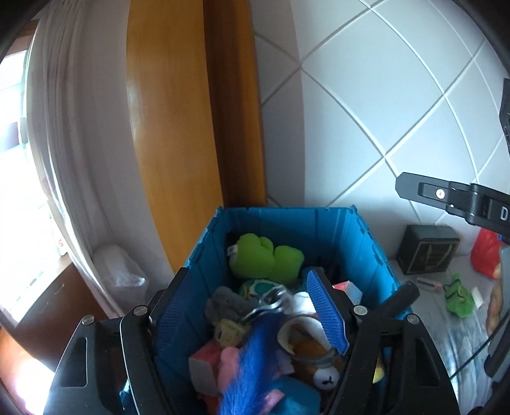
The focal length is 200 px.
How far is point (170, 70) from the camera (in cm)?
40.9
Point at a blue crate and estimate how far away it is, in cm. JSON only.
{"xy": [328, 235], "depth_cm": 57.0}
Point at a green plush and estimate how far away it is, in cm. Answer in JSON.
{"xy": [254, 258], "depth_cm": 52.7}
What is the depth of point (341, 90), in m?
0.48
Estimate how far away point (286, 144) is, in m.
0.61
